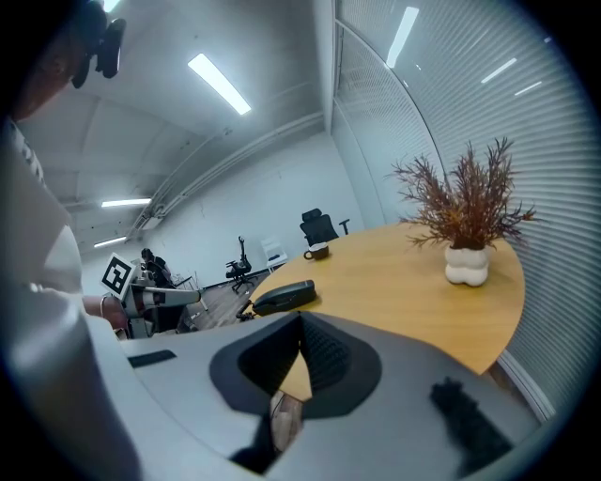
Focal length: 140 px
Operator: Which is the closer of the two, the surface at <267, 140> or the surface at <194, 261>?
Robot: surface at <267, 140>
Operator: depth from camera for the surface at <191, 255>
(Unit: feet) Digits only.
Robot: 11.9
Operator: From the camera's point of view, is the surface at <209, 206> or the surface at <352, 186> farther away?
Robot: surface at <209, 206>
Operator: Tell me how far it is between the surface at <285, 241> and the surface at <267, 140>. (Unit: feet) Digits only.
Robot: 7.2
